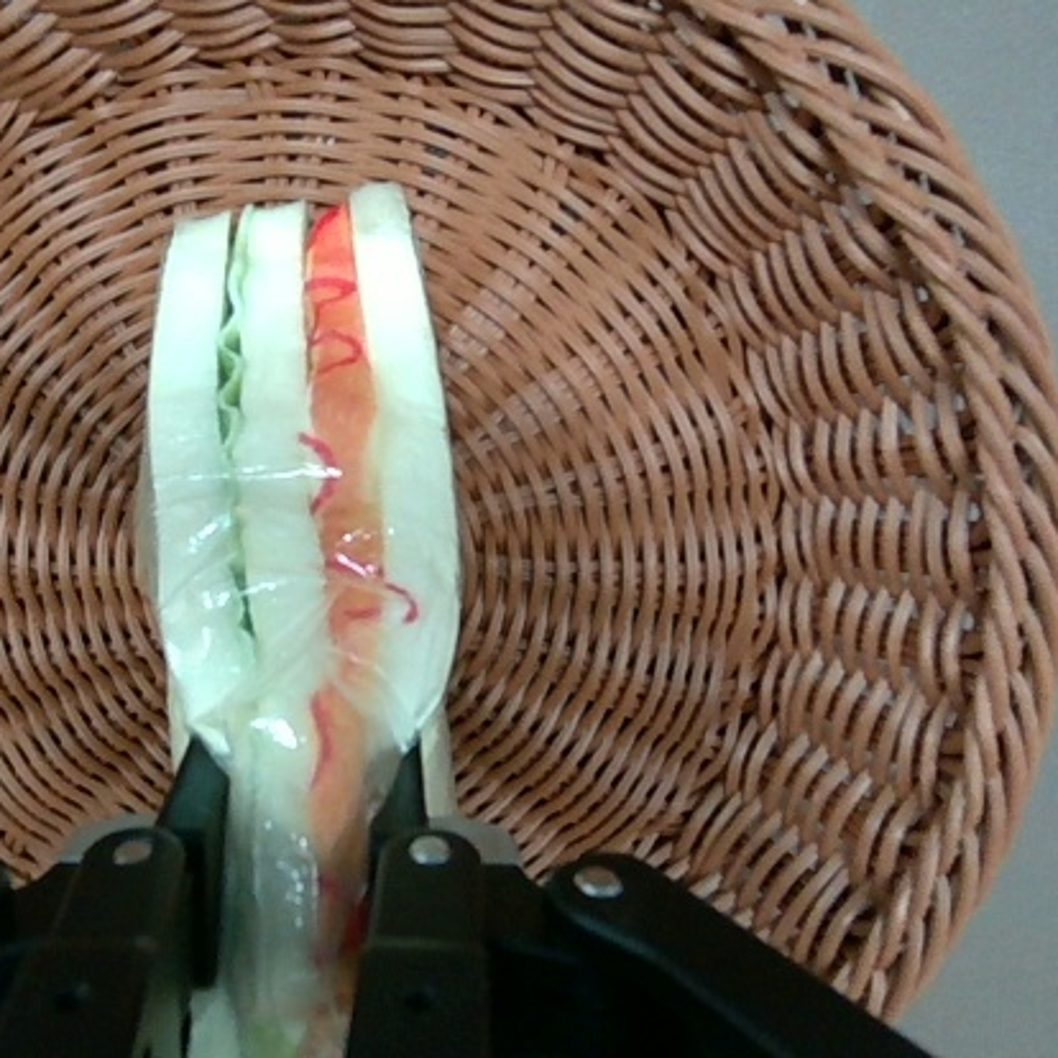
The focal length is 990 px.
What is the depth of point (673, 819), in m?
0.23
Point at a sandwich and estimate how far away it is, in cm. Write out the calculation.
Pixel: (305, 573)
Edges: (162, 637), (458, 610)
Size in pixels = √((458 − 162)² + (637 − 610)²) = 297 px
Actual size ≈ 4.5 cm
Depth = focal length × actual size ÷ size in pixels = 990 × 4.5 ÷ 297 = 15.0 cm
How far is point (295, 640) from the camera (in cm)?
14.8
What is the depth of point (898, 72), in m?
0.16
